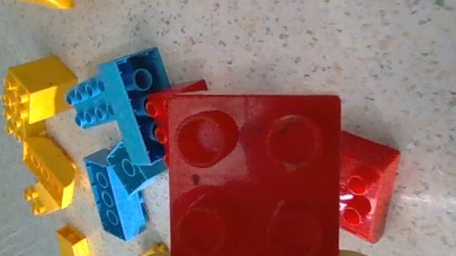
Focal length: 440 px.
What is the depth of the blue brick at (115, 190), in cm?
32.6
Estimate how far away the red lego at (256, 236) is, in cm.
7.7
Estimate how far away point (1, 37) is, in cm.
39.9
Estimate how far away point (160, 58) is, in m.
0.266
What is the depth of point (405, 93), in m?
0.177
